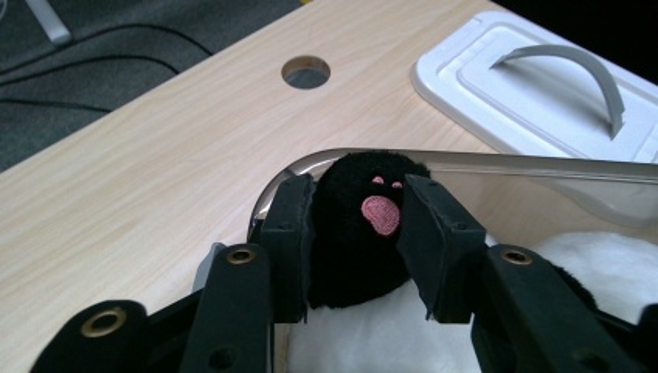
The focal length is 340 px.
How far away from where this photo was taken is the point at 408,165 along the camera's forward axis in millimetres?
110

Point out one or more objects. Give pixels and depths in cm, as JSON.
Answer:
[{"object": "panda", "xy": [357, 226], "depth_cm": 9.8}]

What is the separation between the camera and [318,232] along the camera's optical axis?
100mm

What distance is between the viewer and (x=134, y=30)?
1.332m

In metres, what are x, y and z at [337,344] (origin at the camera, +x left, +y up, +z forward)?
(-0.003, -0.058, 0.124)

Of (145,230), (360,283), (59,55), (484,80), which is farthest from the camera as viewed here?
(59,55)

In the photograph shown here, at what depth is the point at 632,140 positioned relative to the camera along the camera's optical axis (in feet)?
0.965

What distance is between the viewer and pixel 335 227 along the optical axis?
98mm

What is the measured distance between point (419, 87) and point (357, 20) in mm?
122

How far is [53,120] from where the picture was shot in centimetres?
110.2

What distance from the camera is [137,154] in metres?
0.290

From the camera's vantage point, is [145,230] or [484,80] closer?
[145,230]

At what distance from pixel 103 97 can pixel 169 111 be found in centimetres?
108.2

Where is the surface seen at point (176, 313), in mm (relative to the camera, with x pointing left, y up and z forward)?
(30, -24, 65)

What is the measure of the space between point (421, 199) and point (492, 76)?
0.313 metres

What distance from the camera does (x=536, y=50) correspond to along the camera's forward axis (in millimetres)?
318

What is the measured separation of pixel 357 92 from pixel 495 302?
291 mm

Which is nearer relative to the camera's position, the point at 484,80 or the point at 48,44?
the point at 484,80
